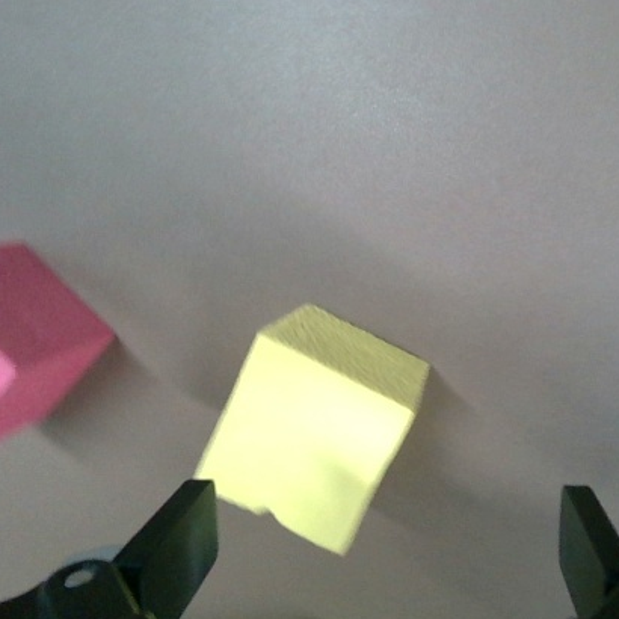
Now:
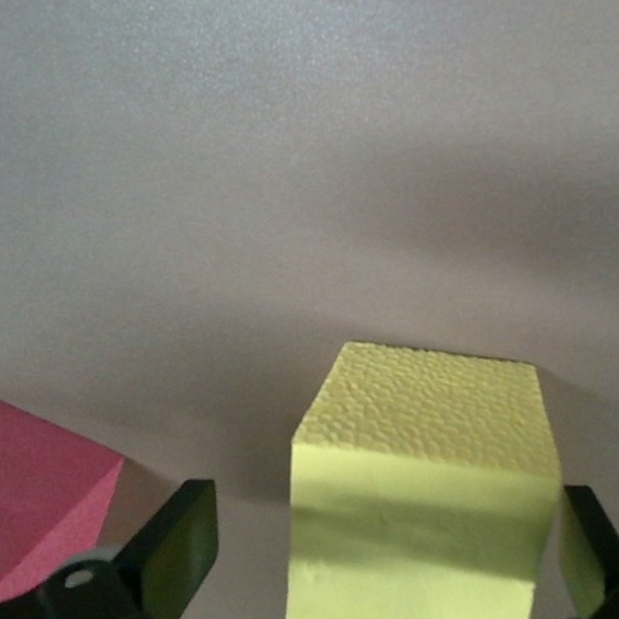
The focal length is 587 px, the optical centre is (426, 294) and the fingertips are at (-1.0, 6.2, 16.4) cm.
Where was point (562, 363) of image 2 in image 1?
[450, 369]
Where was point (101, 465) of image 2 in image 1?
[98, 331]
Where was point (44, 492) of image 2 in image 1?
[58, 330]
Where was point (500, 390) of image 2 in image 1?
[398, 365]
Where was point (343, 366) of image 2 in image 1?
[302, 313]
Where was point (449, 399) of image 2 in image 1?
[363, 355]
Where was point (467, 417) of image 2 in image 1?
[371, 368]
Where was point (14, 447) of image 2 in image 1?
[45, 295]
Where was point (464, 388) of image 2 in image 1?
[376, 355]
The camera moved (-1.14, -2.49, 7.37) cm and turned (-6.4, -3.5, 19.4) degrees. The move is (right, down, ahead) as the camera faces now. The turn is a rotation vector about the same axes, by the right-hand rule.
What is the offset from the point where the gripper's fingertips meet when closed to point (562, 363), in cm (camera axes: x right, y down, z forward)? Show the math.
Match in image 1: (450, 369)
Lens distortion: small
Without the rotation = (450, 369) rotated by (6.4, 3.5, -19.4) degrees = (498, 286)
Disparity in y = 286 − 363 = -77 px
Pixels from centre = 286 − 294 = -8 px
Depth = (focal length × move down − pixels from centre × move ahead) / disparity = (587 × (-2.49) − (-8) × 7.37) / (-77) = (-1461.63 − (-58.96)) / (-77) = -1402.67 / (-77) = 18.2 cm
Right of the camera = (x − centre x) × depth / focal length = (562 − 426) × 18.2 / 587 = 4.2 cm
Down from the camera = (y − centre y) × depth / focal length = (363 − 294) × 18.2 / 587 = 2.1 cm
From the fingertips = (right, down, depth) − fingertips = (4.2, 2.1, 18.2) − (-1.0, 6.2, 16.4) = (5.2, -4.1, 1.8) cm
If I closed now, would that point be between the fingertips? no
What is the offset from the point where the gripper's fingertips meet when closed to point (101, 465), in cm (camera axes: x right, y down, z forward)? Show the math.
Match in image 1: (98, 331)
Lens distortion: small
Without the rotation = (98, 331) rotated by (6.4, 3.5, -19.4) degrees = (165, 363)
Disparity in y = 363 − 465 = -102 px
Pixels from centre = 363 − 294 = 69 px
Depth = (focal length × move down − pixels from centre × move ahead) / disparity = (587 × (-2.49) − 69 × 7.37) / (-102) = (-1461.63 − 508.53) / (-102) = -1970.16 / (-102) = 19.3 cm
Right of the camera = (x − centre x) × depth / focal length = (101 − 426) × 19.3 / 587 = -10.7 cm
Down from the camera = (y − centre y) × depth / focal length = (465 − 294) × 19.3 / 587 = 5.6 cm
From the fingertips = (right, down, depth) − fingertips = (-10.7, 5.6, 19.3) − (-1.0, 6.2, 16.4) = (-9.7, -0.6, 2.9) cm
If I closed now, would that point be between the fingertips? no
